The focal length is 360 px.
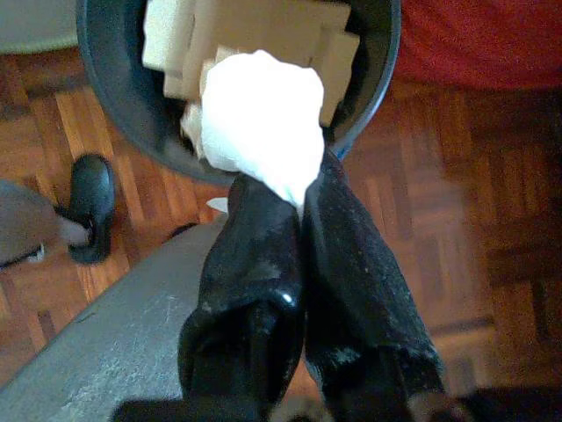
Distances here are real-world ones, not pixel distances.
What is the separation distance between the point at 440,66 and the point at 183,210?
0.489 metres

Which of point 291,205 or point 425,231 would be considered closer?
point 291,205

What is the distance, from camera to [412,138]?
658mm

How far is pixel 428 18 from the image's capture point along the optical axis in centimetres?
44.8

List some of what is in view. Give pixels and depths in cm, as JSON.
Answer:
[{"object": "dark shoe", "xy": [92, 193], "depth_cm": 62.2}, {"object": "round black bin", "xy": [114, 96], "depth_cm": 35.0}, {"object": "crumpled white paper wad", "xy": [260, 123], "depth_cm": 6.7}]

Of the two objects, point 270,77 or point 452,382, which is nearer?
point 270,77

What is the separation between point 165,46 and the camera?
43.9cm

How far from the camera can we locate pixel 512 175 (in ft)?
2.157

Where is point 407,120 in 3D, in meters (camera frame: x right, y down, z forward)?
(0.237, -0.157, 0.656)

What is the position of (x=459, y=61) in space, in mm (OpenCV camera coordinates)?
(267, -212, 524)

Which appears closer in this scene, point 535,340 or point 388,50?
point 388,50

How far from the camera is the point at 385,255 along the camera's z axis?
0.200 ft

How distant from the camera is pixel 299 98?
0.072 metres

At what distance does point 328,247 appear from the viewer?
0.058 m

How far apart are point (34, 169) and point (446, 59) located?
2.360ft

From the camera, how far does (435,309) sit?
27.92 inches

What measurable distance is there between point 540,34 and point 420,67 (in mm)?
154
